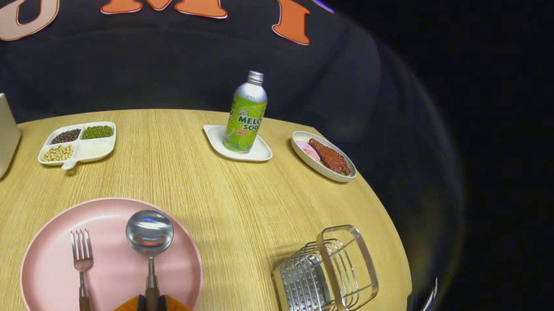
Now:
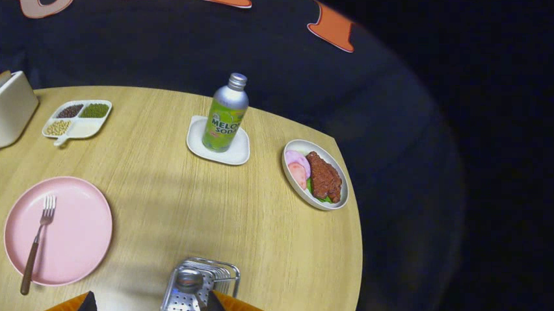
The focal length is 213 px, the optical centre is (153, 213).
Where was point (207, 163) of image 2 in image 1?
[241, 164]
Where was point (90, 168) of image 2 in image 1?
[120, 189]
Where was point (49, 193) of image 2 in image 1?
[75, 227]
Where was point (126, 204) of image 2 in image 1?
[186, 217]
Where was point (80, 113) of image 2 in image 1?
[81, 136]
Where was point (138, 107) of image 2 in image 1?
[141, 124]
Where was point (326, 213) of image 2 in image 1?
[347, 185]
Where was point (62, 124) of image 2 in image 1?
[62, 149]
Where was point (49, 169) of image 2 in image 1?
[63, 198]
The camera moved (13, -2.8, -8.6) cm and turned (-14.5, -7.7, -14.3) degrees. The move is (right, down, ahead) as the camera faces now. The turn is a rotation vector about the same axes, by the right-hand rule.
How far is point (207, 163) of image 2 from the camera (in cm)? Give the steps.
In image 1: (241, 164)
Lens distortion: too large to triangulate
Depth by eye ~ 38.1 cm
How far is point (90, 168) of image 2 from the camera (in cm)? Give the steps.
In image 1: (120, 189)
Lens distortion: too large to triangulate
Depth by eye ~ 37.9 cm
